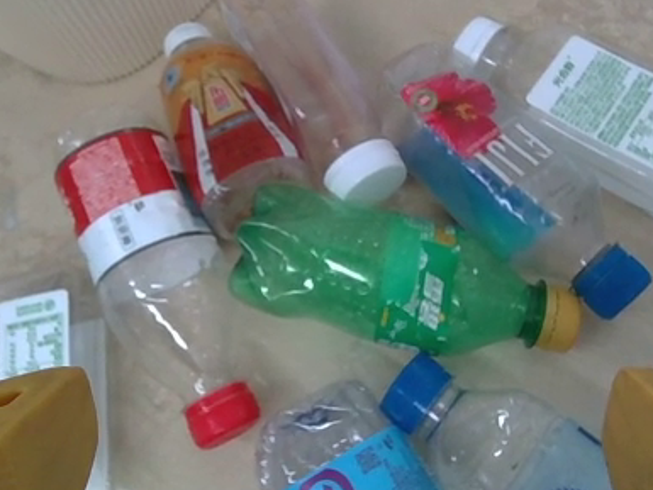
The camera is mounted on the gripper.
After swapping the positions of the red cap at (226, 412) and the green bottle at (389, 277) in an editor, which side of the green bottle at (389, 277) is the red cap at (226, 412) on, left or right?
Answer:
Right.
Which side border of the image, right or left, has less space between it and the close bottle at (513, 463)?
Answer:
Right.
If someone named the wrong side of the close bottle at (513, 463) for the green bottle at (389, 277) from the camera's view, which side would a correction say: right or left?
Answer:
Left.
